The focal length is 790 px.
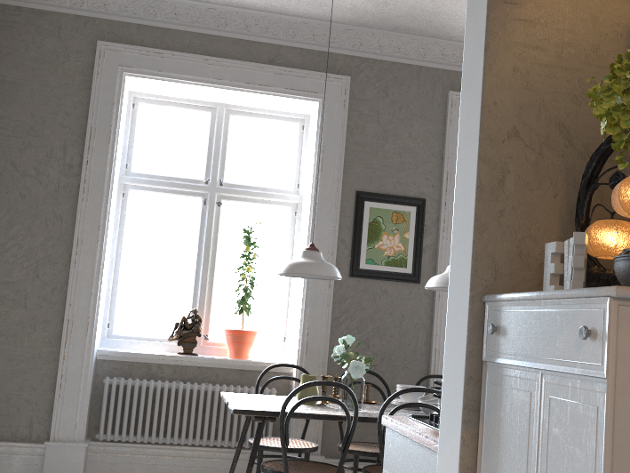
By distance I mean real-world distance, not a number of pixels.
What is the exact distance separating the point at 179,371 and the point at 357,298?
52.6 inches

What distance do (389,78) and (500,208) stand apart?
3.73 meters

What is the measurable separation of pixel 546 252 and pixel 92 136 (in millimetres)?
3942

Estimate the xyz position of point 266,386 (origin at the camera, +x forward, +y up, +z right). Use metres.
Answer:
(5.14, -0.98, -0.32)

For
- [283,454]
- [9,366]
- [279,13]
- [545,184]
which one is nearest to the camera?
[545,184]

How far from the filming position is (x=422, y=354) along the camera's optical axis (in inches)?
220

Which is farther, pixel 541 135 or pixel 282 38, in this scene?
pixel 282 38

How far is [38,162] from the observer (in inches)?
207

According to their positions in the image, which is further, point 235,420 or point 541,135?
point 235,420

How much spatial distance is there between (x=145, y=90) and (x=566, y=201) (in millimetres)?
4107

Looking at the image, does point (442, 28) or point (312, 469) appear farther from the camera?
point (442, 28)

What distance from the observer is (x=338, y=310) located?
5.50 metres

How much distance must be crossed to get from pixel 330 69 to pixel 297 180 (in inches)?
34.0

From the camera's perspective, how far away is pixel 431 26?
214 inches

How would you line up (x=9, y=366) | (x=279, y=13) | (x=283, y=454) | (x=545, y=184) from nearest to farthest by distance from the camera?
(x=545, y=184), (x=283, y=454), (x=9, y=366), (x=279, y=13)

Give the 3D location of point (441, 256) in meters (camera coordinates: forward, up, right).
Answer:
(5.64, -0.14, 0.91)

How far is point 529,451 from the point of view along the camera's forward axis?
1.79 m

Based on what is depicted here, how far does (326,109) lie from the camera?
5.60 m

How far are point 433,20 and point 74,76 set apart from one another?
96.8 inches

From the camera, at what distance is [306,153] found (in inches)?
234

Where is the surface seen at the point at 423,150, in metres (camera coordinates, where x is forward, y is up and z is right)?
(5.73, 0.63, 0.79)

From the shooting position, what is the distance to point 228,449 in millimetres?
5438

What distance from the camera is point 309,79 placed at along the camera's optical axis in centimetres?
560
